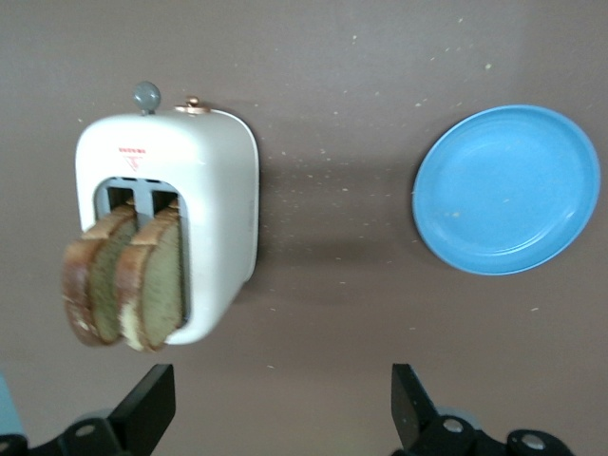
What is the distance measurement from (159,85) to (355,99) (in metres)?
0.237

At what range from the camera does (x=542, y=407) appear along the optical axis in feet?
1.739

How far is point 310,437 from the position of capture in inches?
23.56

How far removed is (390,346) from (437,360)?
70mm

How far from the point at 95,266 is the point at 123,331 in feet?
0.177

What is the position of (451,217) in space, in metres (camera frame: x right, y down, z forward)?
(0.177, -0.018, 0.449)

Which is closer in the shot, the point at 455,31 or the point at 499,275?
the point at 455,31

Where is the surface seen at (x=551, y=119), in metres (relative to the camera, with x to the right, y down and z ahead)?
(0.259, -0.120, 0.388)

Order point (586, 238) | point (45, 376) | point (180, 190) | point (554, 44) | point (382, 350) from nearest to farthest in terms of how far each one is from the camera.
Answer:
point (180, 190)
point (554, 44)
point (586, 238)
point (382, 350)
point (45, 376)

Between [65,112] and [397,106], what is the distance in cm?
41.5

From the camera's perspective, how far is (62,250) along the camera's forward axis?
20.98 inches

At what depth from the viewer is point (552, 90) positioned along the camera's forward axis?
15.76 inches

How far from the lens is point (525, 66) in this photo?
0.396 m

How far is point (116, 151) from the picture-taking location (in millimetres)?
305

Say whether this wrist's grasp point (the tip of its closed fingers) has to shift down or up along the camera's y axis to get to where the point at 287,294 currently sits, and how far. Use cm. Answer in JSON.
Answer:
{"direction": "down", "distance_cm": 2.6}

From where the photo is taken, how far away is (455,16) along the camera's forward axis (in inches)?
15.26

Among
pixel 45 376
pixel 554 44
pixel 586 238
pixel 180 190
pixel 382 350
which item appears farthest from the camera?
pixel 45 376

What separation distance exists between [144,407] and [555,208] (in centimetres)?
47.0

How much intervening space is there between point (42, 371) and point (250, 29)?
636 millimetres

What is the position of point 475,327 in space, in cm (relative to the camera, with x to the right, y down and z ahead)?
(23.0, 13.0, 50.2)

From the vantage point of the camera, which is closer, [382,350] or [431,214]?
[431,214]

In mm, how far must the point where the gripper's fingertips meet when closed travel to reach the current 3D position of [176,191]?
207

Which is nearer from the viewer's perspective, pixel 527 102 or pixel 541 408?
pixel 527 102

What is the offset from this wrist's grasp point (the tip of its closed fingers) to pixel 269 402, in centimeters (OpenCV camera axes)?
(-5.0, 20.9, 42.0)

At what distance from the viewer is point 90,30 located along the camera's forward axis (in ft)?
1.412

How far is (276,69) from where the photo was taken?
16.68 inches

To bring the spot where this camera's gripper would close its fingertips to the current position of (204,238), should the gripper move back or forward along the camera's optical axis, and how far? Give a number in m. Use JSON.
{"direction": "forward", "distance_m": 0.163}
